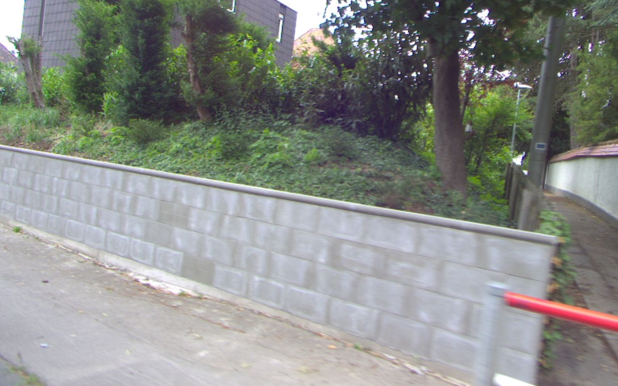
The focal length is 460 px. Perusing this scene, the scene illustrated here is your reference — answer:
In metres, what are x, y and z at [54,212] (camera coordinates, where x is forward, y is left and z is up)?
(6.99, 3.59, -0.27)

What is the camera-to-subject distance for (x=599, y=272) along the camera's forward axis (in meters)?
6.46

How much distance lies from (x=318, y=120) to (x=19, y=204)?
5.22 metres

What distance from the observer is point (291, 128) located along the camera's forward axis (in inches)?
360

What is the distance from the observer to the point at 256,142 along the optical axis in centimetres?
865

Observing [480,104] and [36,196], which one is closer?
[36,196]

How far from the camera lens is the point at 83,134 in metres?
10.6

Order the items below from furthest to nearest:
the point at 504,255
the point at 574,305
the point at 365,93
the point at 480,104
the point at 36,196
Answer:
the point at 480,104
the point at 365,93
the point at 36,196
the point at 574,305
the point at 504,255

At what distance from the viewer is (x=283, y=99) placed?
10.3m

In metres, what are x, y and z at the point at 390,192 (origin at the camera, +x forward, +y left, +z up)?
(6.24, -1.11, 0.01)

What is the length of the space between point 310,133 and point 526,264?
5.82 meters

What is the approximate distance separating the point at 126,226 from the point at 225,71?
4487mm

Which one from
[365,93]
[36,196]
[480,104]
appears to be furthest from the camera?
[480,104]

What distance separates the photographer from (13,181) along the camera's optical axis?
7.74m

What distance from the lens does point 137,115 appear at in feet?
33.9

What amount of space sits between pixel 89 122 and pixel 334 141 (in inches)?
236

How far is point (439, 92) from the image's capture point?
7.48 m

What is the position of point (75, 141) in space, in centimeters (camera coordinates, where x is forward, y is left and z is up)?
(1044, 494, 106)

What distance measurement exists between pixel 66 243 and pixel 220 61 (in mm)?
4400

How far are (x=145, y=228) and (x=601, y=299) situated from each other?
5614 mm

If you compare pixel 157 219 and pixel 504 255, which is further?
pixel 157 219

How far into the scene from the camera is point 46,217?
7.09 metres

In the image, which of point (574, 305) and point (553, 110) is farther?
point (553, 110)
